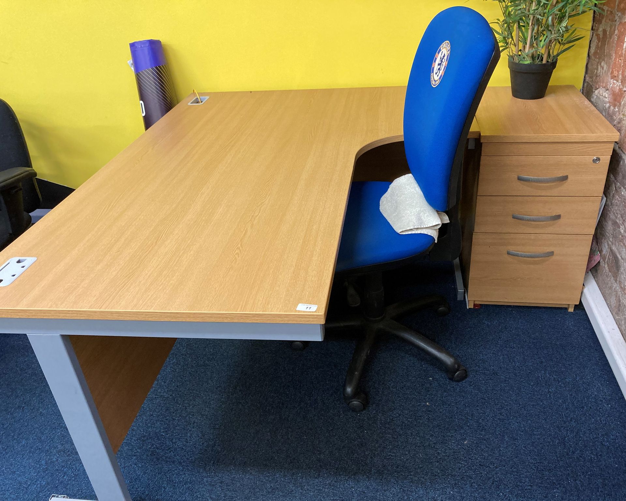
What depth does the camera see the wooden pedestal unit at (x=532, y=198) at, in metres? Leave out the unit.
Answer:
2.70
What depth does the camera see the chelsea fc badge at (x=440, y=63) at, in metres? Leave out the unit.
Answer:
2.24
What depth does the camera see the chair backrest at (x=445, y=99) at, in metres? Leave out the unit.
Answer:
2.14
